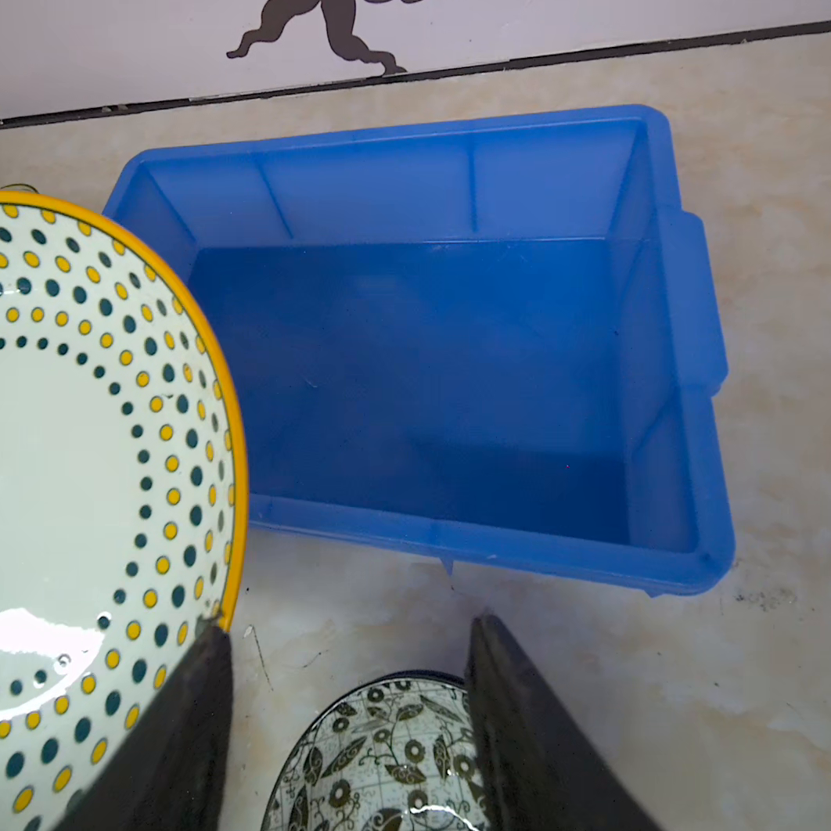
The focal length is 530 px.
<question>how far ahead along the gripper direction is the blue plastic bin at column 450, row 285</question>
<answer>About 30 cm.</answer>
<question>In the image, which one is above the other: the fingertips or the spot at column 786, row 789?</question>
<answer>In the image, the fingertips are above the spot at column 786, row 789.</answer>
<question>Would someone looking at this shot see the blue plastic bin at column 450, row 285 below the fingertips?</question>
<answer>No.</answer>
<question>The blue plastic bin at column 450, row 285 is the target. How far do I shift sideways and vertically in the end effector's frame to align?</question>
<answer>Move the gripper 8 cm to the right and 5 cm down.</answer>
